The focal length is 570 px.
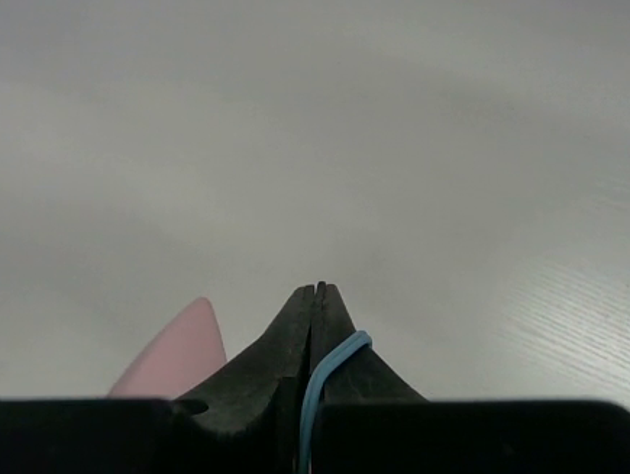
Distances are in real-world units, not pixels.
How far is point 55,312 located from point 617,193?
40.5cm

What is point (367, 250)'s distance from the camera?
1.275 feet

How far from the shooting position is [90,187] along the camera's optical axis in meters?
0.47

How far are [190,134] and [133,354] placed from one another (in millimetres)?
177

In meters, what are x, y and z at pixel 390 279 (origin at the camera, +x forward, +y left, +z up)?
(0.377, -0.050, -0.028)

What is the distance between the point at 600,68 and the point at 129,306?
1.236 feet

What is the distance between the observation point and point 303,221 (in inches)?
16.13

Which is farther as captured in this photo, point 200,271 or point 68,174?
point 68,174

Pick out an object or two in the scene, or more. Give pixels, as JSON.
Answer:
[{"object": "thin light-blue cable", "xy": [317, 380]}]

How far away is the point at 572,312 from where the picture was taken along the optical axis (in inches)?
13.37

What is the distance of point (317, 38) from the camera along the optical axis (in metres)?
0.47

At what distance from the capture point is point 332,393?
0.08 m

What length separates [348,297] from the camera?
0.38 m

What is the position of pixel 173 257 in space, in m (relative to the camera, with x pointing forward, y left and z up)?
(0.427, 0.104, -0.015)

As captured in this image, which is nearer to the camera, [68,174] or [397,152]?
[397,152]

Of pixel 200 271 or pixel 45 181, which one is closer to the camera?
pixel 200 271

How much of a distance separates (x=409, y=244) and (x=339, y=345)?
0.29 metres

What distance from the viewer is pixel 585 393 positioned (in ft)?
1.06
